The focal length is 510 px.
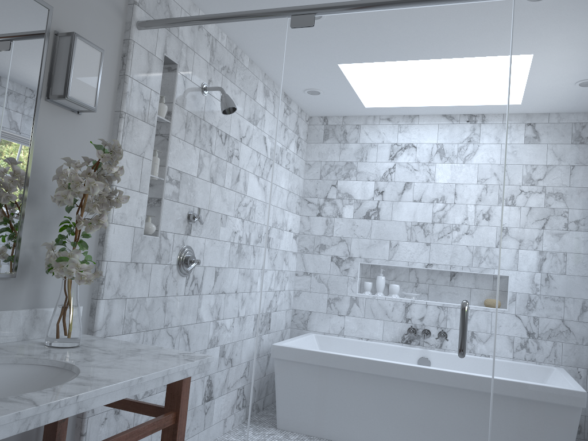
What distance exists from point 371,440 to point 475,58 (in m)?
4.94

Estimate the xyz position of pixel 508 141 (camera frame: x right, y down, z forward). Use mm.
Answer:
(2670, -983, 6340)

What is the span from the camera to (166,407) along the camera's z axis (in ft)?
5.68

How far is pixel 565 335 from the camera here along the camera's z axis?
17.3ft

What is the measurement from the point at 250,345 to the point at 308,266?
1.36m

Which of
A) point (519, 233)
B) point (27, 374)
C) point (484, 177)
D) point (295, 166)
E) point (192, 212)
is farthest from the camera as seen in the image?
point (295, 166)

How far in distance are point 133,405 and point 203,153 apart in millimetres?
4263

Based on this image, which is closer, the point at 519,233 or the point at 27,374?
the point at 27,374

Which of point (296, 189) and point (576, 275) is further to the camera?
point (296, 189)

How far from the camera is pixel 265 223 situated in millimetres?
5959

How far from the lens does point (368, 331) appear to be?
562 centimetres

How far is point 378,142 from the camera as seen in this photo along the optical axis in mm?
6749

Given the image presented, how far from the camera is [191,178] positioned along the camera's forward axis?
18.3 feet

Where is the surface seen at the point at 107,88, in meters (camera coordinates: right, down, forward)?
(-0.79, -0.56, 2.16)

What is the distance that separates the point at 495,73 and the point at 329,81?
7.00ft

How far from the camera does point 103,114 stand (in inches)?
84.5

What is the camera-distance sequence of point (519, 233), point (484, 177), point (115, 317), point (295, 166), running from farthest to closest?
point (295, 166)
point (484, 177)
point (519, 233)
point (115, 317)

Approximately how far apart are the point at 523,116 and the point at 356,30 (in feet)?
7.81

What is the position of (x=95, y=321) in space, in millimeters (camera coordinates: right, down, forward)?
(-830, 421, 2125)

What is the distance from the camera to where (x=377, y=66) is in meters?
7.04

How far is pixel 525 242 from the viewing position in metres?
5.76

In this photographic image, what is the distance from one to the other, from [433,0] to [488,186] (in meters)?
4.71

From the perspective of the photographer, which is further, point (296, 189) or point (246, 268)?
point (296, 189)
